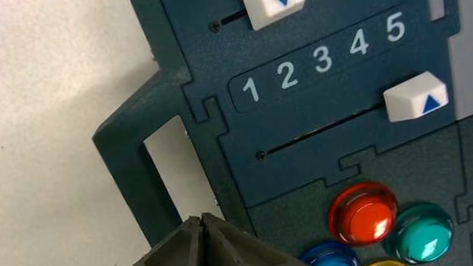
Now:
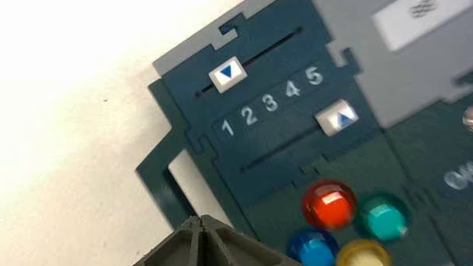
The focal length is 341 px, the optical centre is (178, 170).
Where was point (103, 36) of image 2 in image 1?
out of view
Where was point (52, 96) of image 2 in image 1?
out of view
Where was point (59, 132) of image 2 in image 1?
out of view
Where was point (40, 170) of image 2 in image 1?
out of view
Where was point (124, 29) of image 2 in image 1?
out of view
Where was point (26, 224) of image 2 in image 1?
out of view
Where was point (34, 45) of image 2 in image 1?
out of view
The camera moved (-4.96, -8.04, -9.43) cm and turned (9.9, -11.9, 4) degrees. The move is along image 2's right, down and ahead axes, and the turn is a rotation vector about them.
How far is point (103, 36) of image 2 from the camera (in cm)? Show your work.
Match in image 1: out of view, so can't triangulate
Estimated depth ≈ 29.4 cm
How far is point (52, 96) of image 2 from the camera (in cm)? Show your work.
Match in image 1: out of view, so can't triangulate
Estimated depth ≈ 30.9 cm
